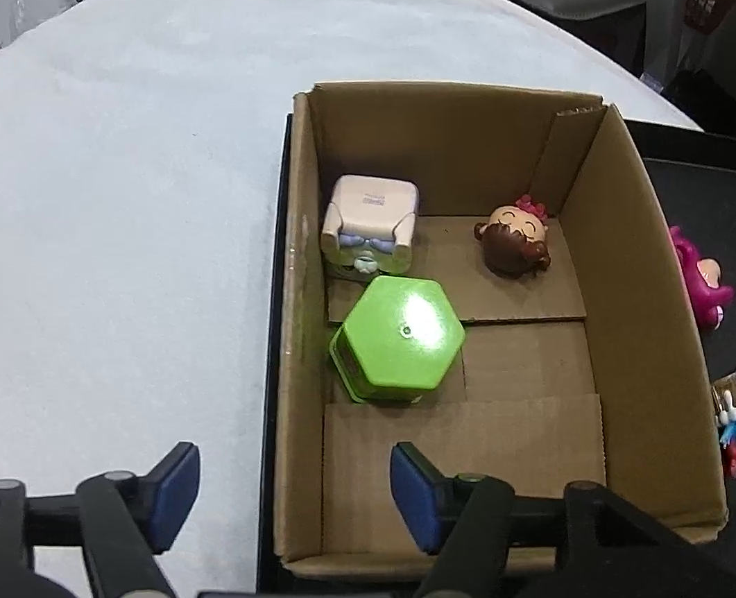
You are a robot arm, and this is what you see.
Of the glossy green hexagonal case at <400, 347> and pixel <589, 245>, the camera is farther from pixel <589, 245>.
The camera sees pixel <502, 291> at a depth of 27 centimeters.
The distance from pixel <485, 54> to the glossy green hexagonal case at <400, 347> is 30 centimeters.
For pixel <48, 537> versus pixel <553, 309>, the deeper object is pixel <553, 309>.
